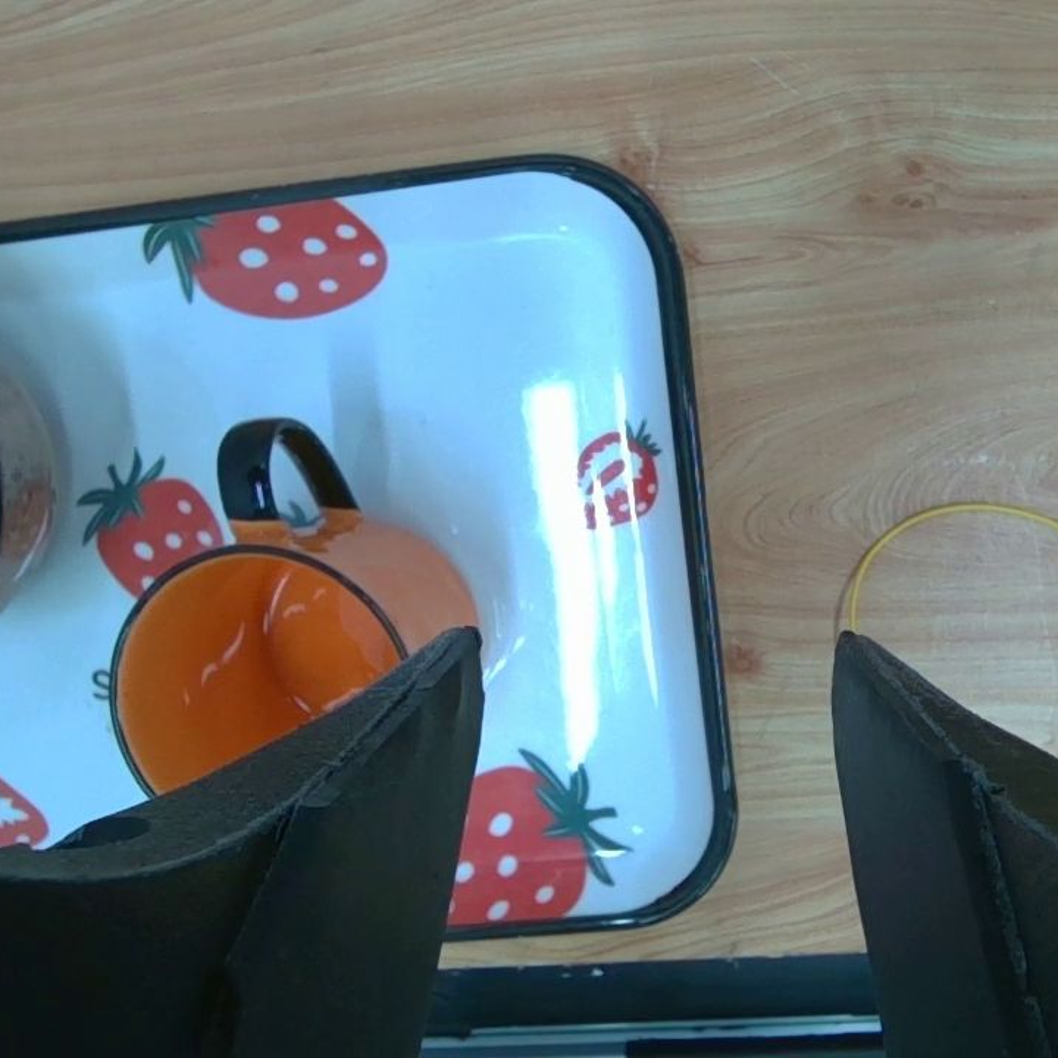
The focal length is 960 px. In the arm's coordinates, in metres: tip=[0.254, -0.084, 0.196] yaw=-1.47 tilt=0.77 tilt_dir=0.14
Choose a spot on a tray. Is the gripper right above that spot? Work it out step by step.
Tray: at (462, 332)
Going straight down, the gripper lands at: (684, 540)
Offset right in the picture: about -0.077 m
Offset up in the picture: about 0.070 m
Picture right, in the arm's axes = (cos(yaw), sin(yaw)) = (cos(-1.47), sin(-1.47)) = (0.101, -0.995)
Picture up, in the arm's axes = (-sin(yaw), cos(yaw)) = (0.995, 0.101)
Move = offset right * picture right + offset up * picture up = -0.077 * (0.101, -0.995) + 0.070 * (0.995, 0.101) = (0.062, 0.084) m
New position = tip + move = (0.254, -0.084) + (0.062, 0.084) = (0.316, 0.000) m
Length of the move = sqrt(0.062^2 + 0.084^2) = 0.104 m
Lined up (within 0.02 m)? 0.104 >= 0.02, so no
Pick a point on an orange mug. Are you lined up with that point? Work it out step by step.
Orange mug: at (272, 622)
Going straight down, the gripper lands at: (684, 540)
Offset right in the picture: about -0.145 m
Offset up in the picture: about -0.031 m
Picture right, in the arm's axes = (cos(yaw), sin(yaw)) = (cos(-1.47), sin(-1.47)) = (0.101, -0.995)
Picture up, in the arm's axes = (-sin(yaw), cos(yaw)) = (0.995, 0.101)
Move = offset right * picture right + offset up * picture up = -0.145 * (0.101, -0.995) + (-0.031) * (0.995, 0.101) = (-0.045, 0.141) m
New position = tip + move = (0.254, -0.084) + (-0.045, 0.141) = (0.209, 0.057) m
Length of the move = sqrt((-0.045)^2 + 0.141^2) = 0.148 m
Lined up (within 0.02 m)? 0.148 >= 0.02, so no
